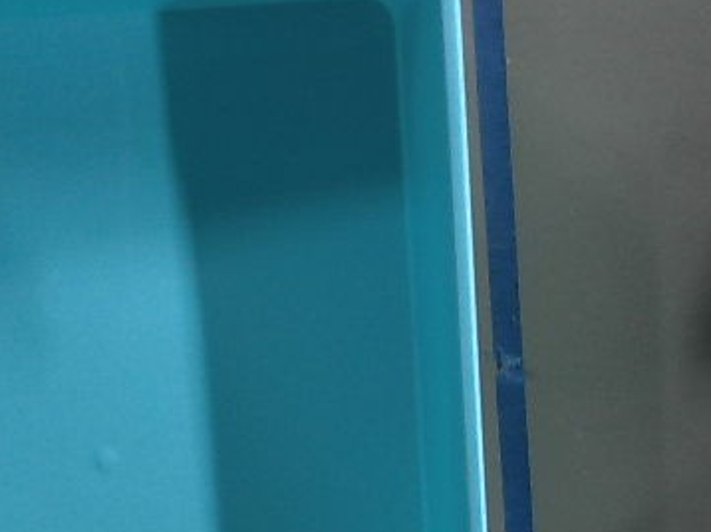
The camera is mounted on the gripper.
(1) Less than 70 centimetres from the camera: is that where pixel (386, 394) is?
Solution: yes
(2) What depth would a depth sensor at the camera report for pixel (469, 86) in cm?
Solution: 30.7 centimetres
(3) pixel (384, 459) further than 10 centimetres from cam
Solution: yes
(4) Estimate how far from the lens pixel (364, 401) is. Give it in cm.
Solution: 31.0 centimetres
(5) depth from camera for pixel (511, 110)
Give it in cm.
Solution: 30.7 centimetres
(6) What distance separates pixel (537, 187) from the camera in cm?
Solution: 30.7 centimetres
